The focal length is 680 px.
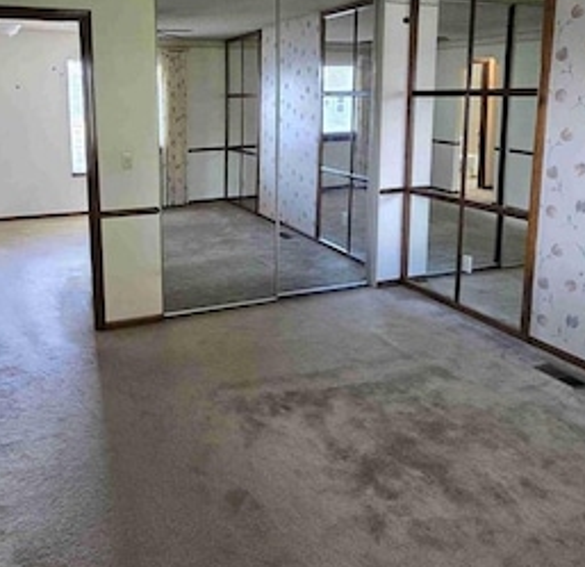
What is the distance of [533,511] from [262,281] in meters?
3.46

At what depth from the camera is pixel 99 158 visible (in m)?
4.56

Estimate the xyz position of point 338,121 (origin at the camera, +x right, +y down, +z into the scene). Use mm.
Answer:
(430, -1451, 5997)

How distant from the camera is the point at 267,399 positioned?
3.62m

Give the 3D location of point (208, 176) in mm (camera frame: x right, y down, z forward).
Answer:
(-944, -1358, 8699)

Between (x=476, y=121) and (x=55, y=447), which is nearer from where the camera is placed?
(x=55, y=447)

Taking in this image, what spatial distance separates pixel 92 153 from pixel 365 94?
2.06m

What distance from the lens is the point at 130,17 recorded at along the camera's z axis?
439 centimetres

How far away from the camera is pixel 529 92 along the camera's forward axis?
3773 mm

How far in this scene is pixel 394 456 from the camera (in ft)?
9.79

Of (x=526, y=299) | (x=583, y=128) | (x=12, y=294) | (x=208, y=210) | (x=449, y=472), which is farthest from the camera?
(x=208, y=210)

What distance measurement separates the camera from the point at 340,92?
5.90 m

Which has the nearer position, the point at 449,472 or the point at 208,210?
the point at 449,472

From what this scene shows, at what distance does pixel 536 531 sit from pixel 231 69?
6903mm

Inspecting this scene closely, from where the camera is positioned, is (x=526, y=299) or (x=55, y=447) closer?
(x=55, y=447)

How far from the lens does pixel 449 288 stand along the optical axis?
5165mm

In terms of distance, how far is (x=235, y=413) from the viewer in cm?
348

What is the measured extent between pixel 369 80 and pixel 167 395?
2.77m

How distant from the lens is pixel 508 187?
6.26 meters

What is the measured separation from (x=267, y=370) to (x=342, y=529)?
1.53 m

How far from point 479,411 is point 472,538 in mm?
990

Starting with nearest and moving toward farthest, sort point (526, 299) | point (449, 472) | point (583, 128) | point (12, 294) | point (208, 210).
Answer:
point (449, 472), point (583, 128), point (526, 299), point (12, 294), point (208, 210)

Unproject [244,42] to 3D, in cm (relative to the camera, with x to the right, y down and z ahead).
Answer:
(-49, -275, 774)
